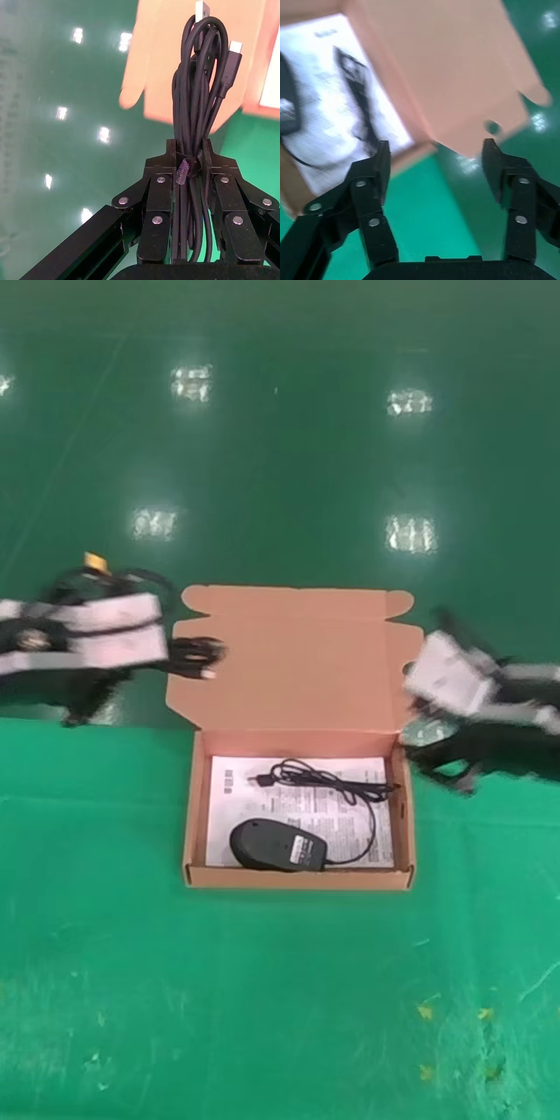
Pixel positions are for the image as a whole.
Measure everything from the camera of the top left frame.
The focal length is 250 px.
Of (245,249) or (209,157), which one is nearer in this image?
(245,249)

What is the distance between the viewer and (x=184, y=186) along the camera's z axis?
0.145 metres

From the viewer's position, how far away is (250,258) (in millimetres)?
73

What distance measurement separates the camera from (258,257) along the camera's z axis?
7.3 centimetres

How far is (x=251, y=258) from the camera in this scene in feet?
0.240

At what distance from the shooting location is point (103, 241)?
0.092 m

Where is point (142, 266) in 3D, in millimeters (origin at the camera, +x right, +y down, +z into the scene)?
(1, 36, 72)

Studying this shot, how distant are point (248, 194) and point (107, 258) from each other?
0.063 metres

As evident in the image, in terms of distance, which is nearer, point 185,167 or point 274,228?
point 274,228

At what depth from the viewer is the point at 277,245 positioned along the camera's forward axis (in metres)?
0.091

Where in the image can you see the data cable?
(201, 87)

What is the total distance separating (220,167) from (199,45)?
0.072 m

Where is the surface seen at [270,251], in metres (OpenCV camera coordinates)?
(0.053, 0.045, 0.096)

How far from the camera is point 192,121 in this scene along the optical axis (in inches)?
5.80

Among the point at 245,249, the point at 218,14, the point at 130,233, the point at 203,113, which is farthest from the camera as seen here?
the point at 218,14

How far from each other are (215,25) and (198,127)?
59mm

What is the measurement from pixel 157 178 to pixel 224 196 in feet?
0.105

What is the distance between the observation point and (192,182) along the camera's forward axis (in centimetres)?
14.5
